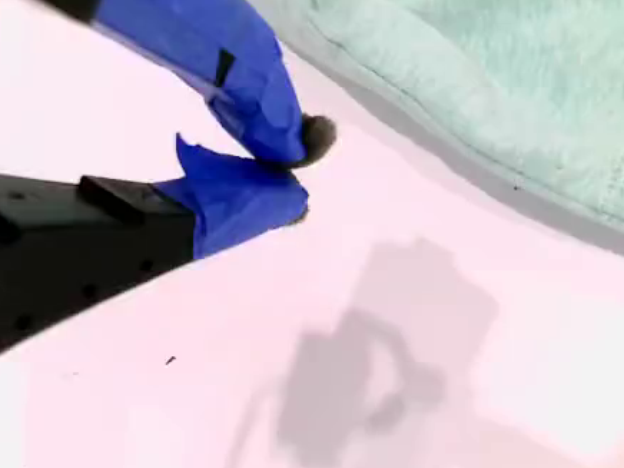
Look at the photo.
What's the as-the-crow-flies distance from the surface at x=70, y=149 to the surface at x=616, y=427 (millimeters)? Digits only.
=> 223
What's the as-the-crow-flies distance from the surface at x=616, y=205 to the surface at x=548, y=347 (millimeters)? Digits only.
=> 42
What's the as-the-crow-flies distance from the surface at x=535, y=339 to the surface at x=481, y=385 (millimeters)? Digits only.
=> 21
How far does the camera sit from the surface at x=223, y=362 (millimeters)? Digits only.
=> 204
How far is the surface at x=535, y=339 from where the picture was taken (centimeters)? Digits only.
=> 15.5
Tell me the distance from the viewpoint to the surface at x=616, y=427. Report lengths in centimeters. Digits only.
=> 14.5
